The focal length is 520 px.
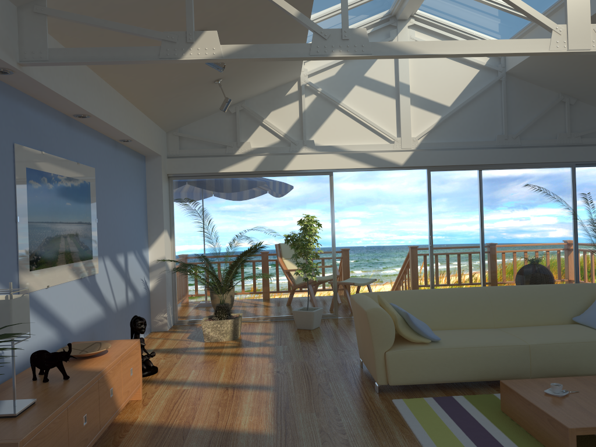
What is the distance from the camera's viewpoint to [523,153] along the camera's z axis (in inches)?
275

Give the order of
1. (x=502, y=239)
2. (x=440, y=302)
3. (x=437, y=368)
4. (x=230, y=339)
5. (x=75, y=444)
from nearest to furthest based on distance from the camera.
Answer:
(x=75, y=444) → (x=437, y=368) → (x=440, y=302) → (x=230, y=339) → (x=502, y=239)

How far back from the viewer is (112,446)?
309 centimetres

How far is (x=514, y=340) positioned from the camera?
393cm

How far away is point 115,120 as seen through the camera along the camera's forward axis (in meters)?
4.61

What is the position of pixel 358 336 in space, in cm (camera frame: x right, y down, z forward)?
(53, 98, 448)

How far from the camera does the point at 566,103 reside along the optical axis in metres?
7.07

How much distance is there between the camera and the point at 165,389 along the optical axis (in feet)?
13.6

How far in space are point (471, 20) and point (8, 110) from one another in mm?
5650

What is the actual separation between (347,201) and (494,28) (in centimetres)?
733

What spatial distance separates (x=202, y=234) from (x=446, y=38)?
4.26 m

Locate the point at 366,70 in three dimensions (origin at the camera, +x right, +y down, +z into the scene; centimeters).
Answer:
(93, -208, 699)

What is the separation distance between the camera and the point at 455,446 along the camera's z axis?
2.90 meters

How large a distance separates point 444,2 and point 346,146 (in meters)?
2.15

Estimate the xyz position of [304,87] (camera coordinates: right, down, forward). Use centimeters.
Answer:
(9, -183, 695)

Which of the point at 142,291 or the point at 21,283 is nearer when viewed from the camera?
the point at 21,283

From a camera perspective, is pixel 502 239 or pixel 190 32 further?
pixel 502 239

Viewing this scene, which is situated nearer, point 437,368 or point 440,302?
point 437,368

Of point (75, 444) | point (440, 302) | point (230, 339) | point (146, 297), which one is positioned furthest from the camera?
point (146, 297)

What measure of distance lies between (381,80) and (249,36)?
2.75 meters

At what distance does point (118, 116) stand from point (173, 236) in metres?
2.46

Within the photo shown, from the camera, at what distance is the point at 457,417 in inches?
131

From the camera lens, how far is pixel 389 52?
2.97m
